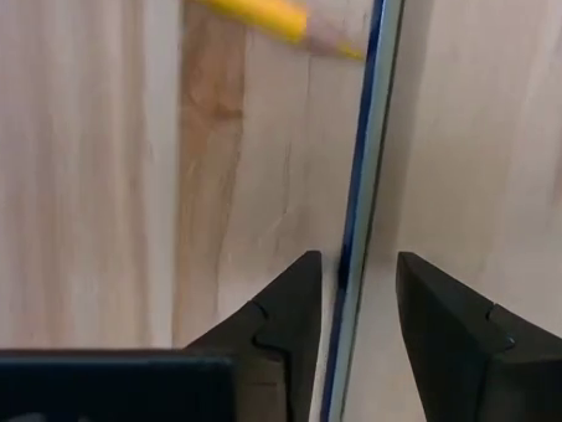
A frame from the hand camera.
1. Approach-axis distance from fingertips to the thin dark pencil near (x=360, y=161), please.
1.2 centimeters
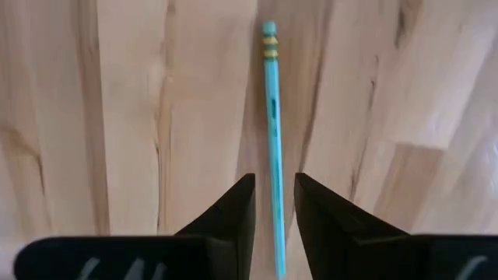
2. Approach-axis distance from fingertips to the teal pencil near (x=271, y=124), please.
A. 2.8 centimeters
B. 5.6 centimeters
B
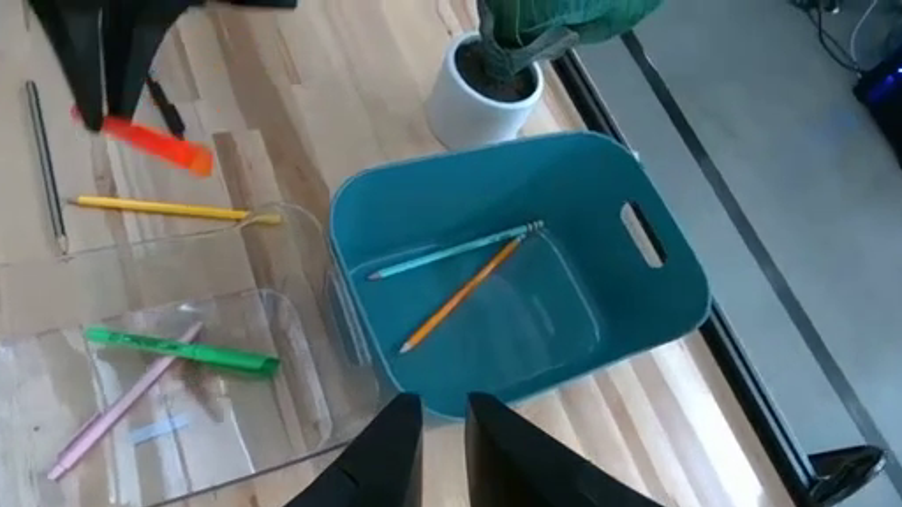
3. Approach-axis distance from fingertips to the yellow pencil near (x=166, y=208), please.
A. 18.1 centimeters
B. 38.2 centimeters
B
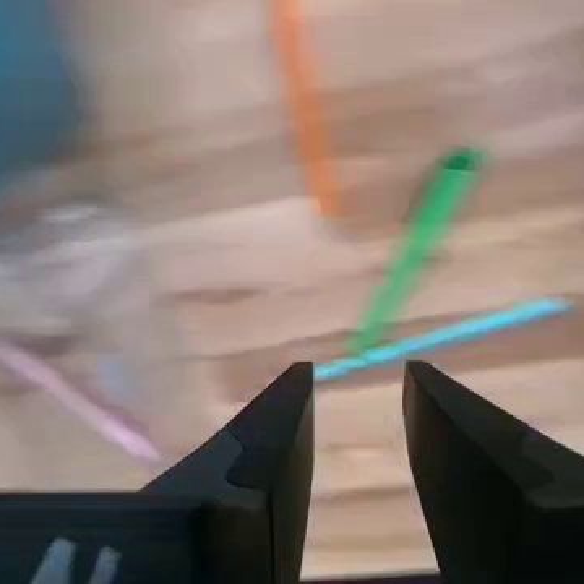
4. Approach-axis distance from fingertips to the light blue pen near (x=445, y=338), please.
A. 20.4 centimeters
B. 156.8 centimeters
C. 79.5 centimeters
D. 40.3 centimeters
A
